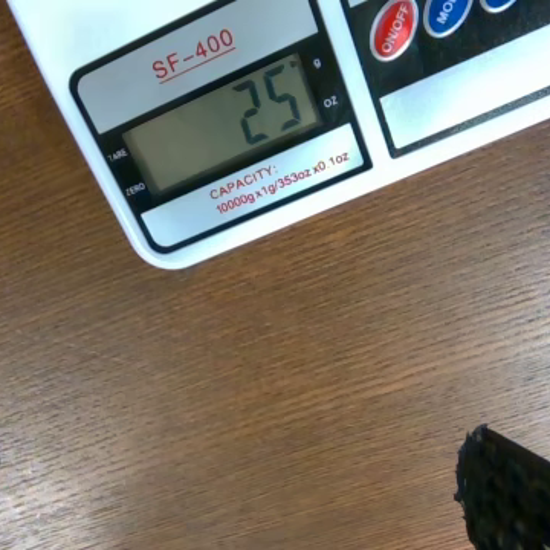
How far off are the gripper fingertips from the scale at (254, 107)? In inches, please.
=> Close to 3.5 inches.
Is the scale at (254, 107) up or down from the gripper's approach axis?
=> Move up.
